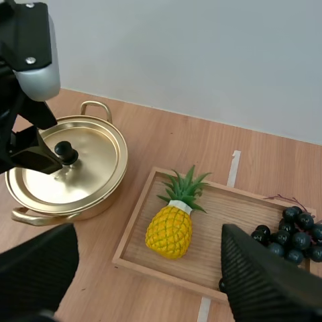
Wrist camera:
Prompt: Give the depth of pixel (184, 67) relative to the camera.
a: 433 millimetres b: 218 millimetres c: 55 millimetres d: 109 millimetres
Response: a

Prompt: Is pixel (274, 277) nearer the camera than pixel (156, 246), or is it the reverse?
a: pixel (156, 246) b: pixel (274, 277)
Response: b

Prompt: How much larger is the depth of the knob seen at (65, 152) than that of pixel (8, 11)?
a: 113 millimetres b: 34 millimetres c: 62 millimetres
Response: a

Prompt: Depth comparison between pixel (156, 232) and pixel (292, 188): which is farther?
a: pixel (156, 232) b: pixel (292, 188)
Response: b

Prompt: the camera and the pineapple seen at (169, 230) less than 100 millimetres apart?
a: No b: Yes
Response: a

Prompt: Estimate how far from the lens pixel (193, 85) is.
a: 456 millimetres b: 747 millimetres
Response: a

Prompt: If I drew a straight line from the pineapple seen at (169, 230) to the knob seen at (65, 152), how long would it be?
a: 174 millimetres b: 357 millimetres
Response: a

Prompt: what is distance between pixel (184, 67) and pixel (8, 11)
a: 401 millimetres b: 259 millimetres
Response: b

